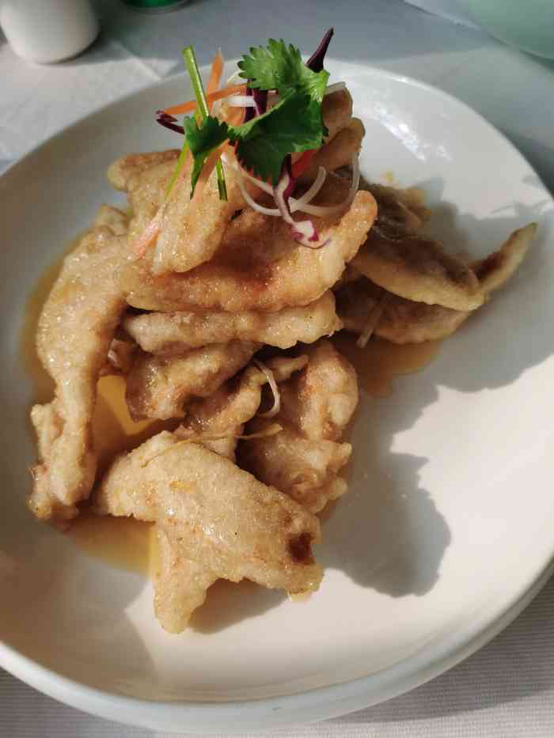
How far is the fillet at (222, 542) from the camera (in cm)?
19.8
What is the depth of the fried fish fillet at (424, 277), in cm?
24.4
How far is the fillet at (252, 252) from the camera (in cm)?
22.1
